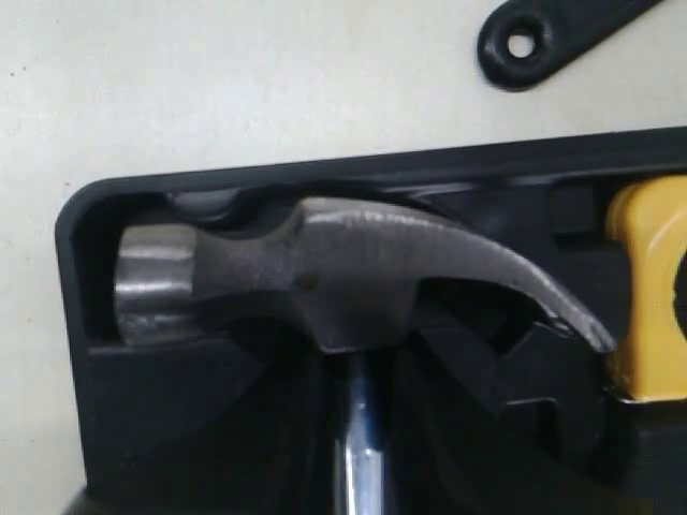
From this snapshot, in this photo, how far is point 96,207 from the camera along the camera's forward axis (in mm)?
132

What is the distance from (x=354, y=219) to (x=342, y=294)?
1.5 centimetres

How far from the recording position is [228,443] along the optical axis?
0.231 feet

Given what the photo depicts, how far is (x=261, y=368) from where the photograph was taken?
0.447ft

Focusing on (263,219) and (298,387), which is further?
(263,219)

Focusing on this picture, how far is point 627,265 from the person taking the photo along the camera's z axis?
0.14 m

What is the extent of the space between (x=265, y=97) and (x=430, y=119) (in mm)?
49

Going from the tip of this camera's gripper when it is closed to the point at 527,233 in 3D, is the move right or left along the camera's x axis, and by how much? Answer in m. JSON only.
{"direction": "right", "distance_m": 0.046}

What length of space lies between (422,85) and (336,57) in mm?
26

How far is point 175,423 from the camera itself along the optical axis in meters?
0.14

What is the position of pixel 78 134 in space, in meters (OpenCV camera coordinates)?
(-0.076, -0.030, 0.154)

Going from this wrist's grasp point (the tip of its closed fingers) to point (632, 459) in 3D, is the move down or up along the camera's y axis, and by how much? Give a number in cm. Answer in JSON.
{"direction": "down", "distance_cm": 2.6}

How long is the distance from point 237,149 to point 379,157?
46mm

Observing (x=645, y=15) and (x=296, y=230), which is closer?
(x=296, y=230)

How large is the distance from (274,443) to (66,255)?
8.7 cm

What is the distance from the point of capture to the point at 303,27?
0.15 meters

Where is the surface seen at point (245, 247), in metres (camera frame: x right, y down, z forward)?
(-0.018, 0.002, 0.097)

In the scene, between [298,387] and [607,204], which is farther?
[607,204]

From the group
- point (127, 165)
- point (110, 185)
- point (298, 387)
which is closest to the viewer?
point (298, 387)

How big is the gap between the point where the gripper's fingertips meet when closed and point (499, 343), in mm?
57

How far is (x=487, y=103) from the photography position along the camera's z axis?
15.7cm

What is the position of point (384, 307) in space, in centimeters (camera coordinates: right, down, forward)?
(0.8, 1.4, 10.2)

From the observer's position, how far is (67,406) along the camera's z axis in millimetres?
161

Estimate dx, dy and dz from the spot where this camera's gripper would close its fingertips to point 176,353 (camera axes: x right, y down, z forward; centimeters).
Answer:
(-4.4, -0.4, 1.4)

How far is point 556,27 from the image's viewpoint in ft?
0.50

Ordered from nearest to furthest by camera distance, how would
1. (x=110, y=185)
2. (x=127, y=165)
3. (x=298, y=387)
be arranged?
1. (x=298, y=387)
2. (x=110, y=185)
3. (x=127, y=165)

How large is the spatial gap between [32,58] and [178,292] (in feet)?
0.34
